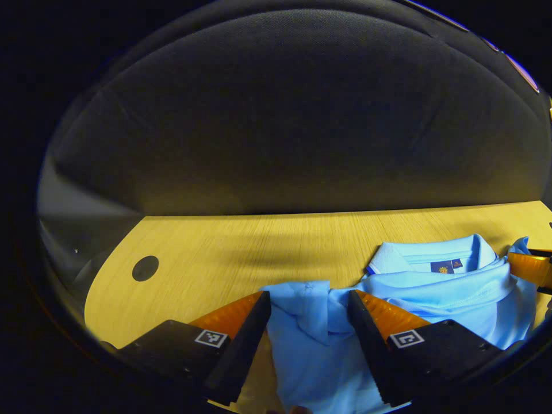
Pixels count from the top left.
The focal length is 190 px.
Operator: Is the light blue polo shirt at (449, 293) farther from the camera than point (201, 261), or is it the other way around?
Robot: Point (201, 261).
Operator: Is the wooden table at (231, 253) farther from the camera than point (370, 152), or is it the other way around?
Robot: The wooden table at (231, 253).
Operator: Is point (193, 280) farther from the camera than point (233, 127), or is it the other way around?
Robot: Point (193, 280).
